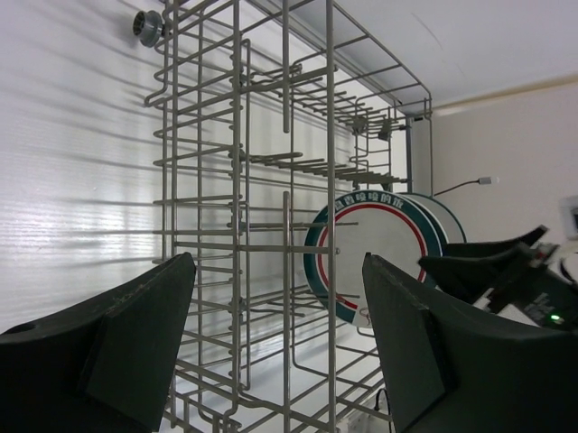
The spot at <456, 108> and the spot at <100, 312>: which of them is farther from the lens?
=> the spot at <456, 108>
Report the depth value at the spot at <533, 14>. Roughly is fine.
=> 0.68 m
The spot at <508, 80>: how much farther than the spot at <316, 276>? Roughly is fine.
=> 0.42 m
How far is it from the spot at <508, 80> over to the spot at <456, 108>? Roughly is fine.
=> 0.17 m
